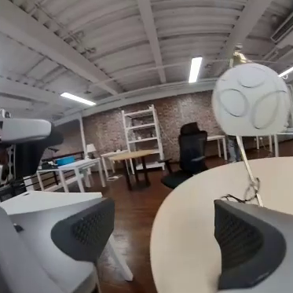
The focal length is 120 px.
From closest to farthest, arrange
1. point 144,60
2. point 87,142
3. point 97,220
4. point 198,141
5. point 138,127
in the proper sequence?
point 97,220 < point 198,141 < point 144,60 < point 138,127 < point 87,142

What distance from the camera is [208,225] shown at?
29.8 cm

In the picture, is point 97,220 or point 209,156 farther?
point 209,156

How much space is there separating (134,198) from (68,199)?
1.750 meters

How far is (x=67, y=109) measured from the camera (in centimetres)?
464.5

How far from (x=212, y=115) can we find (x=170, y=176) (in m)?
3.267

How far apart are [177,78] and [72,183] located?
5229 mm

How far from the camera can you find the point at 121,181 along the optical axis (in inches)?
130.67

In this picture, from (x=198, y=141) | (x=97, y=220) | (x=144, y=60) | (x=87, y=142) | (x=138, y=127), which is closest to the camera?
(x=97, y=220)

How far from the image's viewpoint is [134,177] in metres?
3.482

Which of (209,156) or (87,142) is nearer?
(209,156)

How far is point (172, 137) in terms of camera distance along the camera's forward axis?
415.0 cm

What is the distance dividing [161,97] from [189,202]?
162.94 inches

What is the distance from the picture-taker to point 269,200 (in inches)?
10.29

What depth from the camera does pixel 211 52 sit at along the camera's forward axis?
2291mm

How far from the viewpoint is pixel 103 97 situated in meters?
4.437

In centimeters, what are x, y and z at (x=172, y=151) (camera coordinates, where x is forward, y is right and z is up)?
(420.0, 93.0, -17.7)

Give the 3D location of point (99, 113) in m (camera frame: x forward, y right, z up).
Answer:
(4.710, -1.961, 1.329)

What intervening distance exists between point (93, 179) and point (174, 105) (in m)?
3.881

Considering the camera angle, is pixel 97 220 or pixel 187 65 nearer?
pixel 97 220

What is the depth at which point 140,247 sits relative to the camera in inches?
42.00

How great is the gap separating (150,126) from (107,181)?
2.330 m

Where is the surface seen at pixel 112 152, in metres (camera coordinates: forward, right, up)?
(4.731, -1.349, -0.223)
